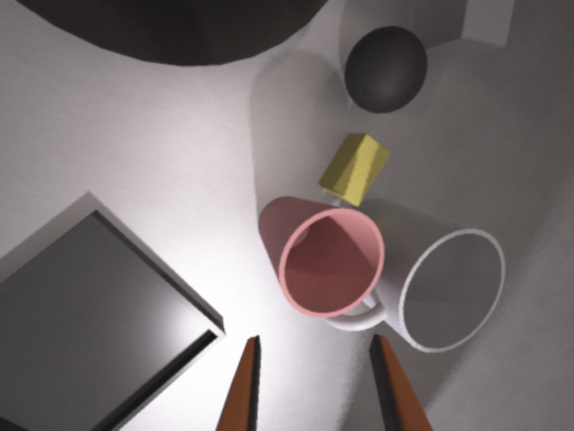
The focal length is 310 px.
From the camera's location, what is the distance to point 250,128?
22.8cm

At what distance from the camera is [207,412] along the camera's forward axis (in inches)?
10.92

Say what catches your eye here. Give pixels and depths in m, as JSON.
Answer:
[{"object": "mug", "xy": [438, 283], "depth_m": 0.260}, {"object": "block", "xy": [354, 167], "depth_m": 0.232}, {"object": "tray", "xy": [94, 333], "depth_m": 0.224}, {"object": "ball", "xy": [386, 70], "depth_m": 0.195}, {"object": "cup", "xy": [321, 254], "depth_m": 0.235}]

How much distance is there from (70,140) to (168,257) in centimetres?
9.9

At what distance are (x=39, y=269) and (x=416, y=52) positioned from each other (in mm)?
282

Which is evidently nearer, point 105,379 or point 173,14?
point 173,14

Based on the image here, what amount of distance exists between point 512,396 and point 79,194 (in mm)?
590

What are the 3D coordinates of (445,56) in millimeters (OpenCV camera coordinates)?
(131, -131, 255)

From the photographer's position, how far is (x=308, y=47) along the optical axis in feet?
0.744

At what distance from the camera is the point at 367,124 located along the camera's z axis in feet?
0.847

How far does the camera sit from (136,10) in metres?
0.177

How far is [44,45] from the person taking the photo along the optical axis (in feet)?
0.582

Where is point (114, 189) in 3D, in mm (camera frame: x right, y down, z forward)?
(-116, -18, 208)

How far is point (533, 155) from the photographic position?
33.3 cm

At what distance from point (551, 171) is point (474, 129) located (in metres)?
0.133

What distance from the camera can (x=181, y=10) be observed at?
0.187 m

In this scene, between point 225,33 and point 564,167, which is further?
point 564,167

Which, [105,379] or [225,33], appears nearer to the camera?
[225,33]
